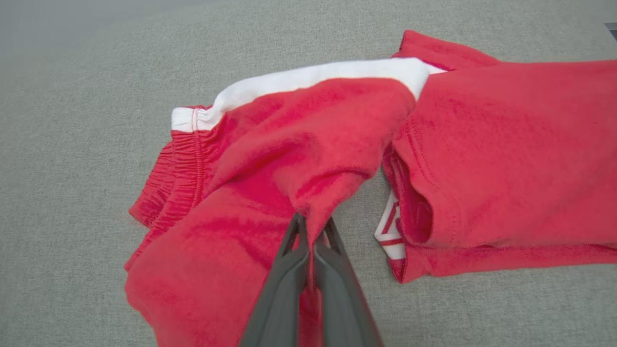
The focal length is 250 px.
Looking through the camera, point (437,195) is about 12.8 cm away.
The z-distance from the camera to point (422,334) is 14.4 cm.
Looking at point (285,148) and point (236,136), the one further back is point (236,136).
Point (65,310) sits deeper in the scene than point (398,292), by 2.6 cm.
The estimated distance from point (118,65) to point (398,292) is 35.9 cm.
The camera sees point (118,65) at a depth of 27.8 cm.
